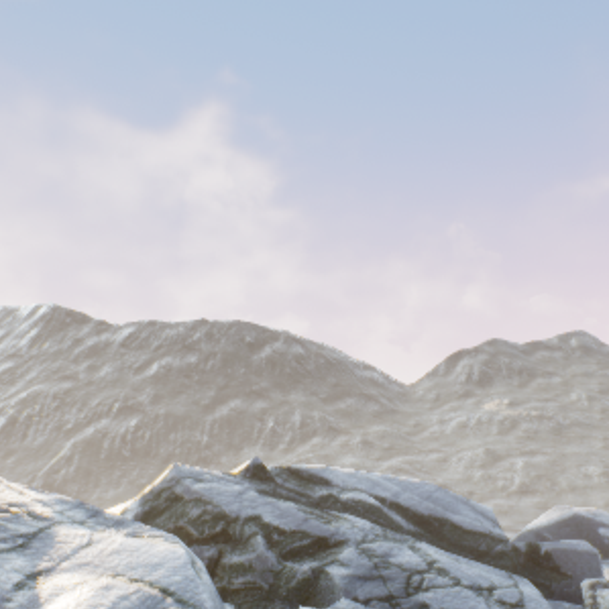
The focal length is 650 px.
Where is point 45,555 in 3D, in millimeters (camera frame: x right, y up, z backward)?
(-4292, -4269, -11000)

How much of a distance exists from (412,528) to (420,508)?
1.16 meters

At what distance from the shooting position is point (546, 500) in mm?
62649

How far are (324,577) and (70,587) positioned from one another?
7661mm

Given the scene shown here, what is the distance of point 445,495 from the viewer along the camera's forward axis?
23.1 meters

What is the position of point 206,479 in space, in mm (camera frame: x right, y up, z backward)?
(-2826, -5308, -19260)

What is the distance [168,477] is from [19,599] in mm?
10115

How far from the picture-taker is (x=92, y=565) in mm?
10881

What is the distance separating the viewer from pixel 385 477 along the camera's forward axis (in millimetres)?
23036

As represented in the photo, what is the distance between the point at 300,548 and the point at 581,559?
1022 centimetres

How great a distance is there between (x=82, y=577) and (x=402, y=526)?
1211cm

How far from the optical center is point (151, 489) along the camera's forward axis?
19420 mm

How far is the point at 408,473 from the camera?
7092 cm

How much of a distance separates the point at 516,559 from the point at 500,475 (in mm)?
53529

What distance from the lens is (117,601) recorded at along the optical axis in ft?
31.3

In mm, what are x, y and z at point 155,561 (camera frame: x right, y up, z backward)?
(-2558, -4558, -11383)

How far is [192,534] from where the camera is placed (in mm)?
18158

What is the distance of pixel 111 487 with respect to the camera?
258 ft
